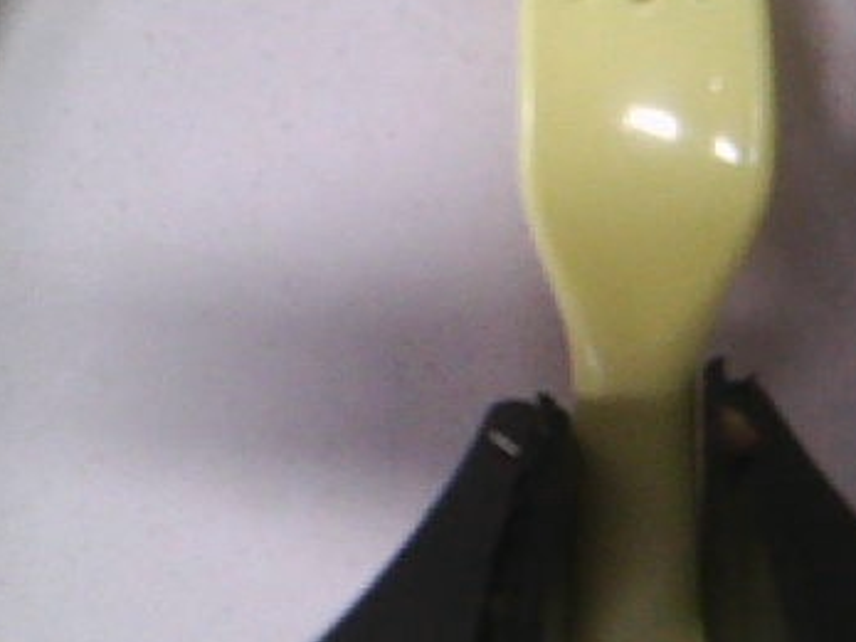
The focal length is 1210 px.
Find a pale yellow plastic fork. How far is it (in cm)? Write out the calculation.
Position in the image: (647, 90)
Endpoints: (541, 254), (743, 254)
Size in pixels = 743 - 541 = 202 px
Real size ≈ 1.9 cm
Distance from the camera = focal length · real size / size in pixels = 1210 · 1.9 / 202 = 11.4 cm
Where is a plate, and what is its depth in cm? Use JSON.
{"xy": [213, 297], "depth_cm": 14.0}
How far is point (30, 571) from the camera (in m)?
0.146
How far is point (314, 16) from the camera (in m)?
0.134
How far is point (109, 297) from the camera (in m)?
0.140
